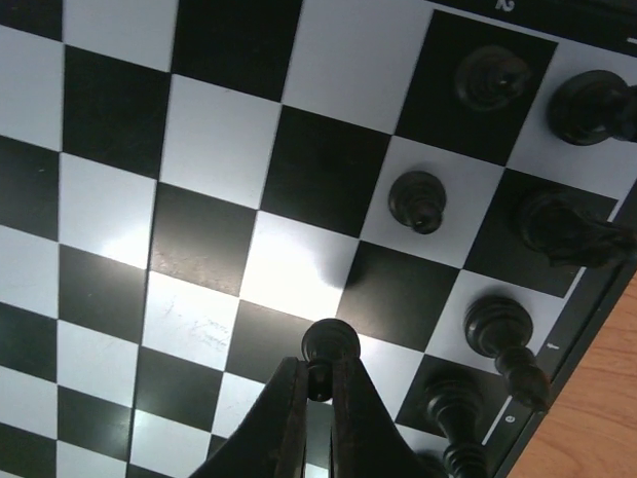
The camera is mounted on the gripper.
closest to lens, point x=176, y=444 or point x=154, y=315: Point x=154, y=315
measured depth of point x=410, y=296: 4.9 inches
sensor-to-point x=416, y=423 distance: 5.6 inches
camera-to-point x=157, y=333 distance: 5.6 inches
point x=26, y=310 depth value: 5.8 inches
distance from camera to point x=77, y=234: 5.2 inches
